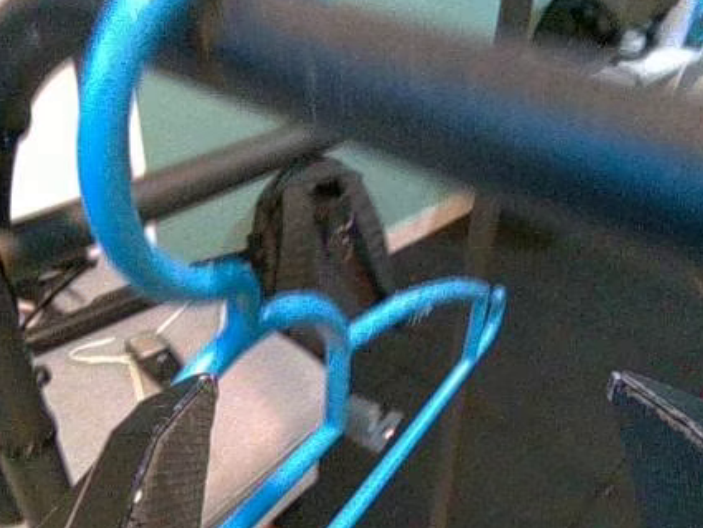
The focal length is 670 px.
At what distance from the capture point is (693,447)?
0.09m

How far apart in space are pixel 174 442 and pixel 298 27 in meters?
0.06

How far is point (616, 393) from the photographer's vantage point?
0.363 feet

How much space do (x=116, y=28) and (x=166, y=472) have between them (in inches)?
2.18

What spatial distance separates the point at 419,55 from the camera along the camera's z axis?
79mm

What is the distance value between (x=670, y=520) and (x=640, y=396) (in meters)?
0.02

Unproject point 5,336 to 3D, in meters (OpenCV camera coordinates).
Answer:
(-0.094, 0.020, 0.179)

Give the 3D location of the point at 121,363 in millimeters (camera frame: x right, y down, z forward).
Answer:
(-301, 131, 861)

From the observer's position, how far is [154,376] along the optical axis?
2.752 ft

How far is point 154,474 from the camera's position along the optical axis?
81 millimetres

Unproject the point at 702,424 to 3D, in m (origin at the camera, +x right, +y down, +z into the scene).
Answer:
(0.047, 0.021, 0.087)

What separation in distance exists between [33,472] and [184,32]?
0.551 feet

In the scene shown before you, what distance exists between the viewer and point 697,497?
8.3cm

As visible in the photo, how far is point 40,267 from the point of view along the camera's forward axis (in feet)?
0.61

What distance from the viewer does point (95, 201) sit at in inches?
3.27

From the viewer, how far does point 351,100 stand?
0.270ft

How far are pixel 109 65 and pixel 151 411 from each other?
1.84 inches
